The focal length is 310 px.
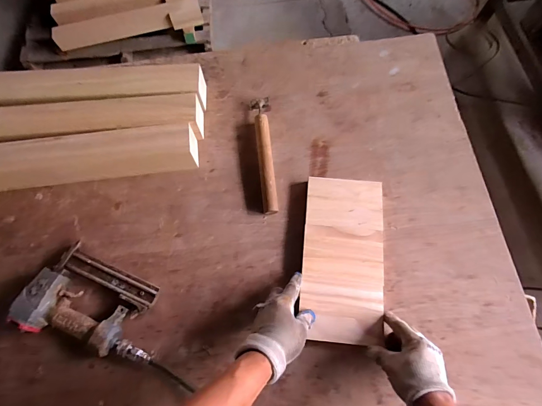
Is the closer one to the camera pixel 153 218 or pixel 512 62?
pixel 153 218

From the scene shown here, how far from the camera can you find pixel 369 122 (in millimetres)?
745

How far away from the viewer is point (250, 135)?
729 mm

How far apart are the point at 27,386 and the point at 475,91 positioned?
2.469 meters

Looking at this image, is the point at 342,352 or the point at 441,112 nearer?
the point at 342,352

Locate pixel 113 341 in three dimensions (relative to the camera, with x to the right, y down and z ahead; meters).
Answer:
(-0.279, 0.244, 0.550)

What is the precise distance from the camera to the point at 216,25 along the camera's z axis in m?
2.015

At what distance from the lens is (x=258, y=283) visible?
2.032 feet

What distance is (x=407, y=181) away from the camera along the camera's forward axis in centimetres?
68.0

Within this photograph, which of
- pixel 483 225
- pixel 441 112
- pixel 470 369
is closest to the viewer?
pixel 470 369

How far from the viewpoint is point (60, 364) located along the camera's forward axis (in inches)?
22.56

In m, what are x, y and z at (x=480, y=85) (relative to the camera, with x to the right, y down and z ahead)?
(1.300, -0.734, 1.980)

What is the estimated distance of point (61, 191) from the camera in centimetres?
68.5

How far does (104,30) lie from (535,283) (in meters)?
2.537

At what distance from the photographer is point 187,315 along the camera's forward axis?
596 millimetres

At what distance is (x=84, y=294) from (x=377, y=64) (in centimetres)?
85.0

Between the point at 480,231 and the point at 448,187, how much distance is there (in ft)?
0.344

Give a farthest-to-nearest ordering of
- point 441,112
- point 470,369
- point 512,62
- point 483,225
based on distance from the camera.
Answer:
point 512,62
point 441,112
point 483,225
point 470,369

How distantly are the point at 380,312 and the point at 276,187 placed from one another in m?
0.317

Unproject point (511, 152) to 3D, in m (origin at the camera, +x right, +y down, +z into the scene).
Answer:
(1.296, -0.272, 1.720)

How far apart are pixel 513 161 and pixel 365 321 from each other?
1661 millimetres

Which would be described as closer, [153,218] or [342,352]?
[342,352]

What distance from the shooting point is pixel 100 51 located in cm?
168.9
